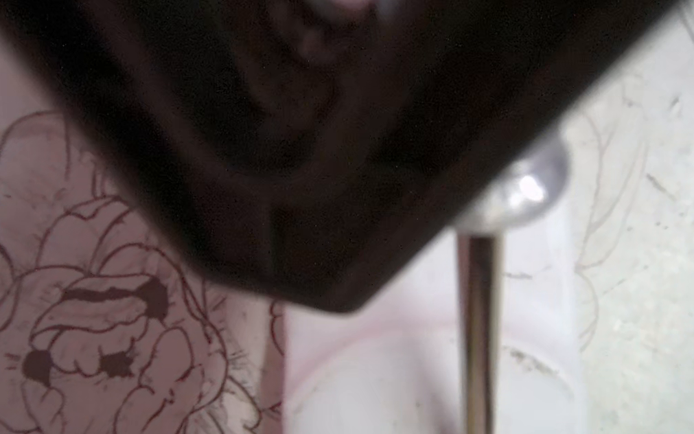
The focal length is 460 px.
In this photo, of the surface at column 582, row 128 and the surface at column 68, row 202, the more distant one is the surface at column 68, row 202.
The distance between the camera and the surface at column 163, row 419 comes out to 11 cm.
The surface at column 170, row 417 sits 11 cm from the camera.
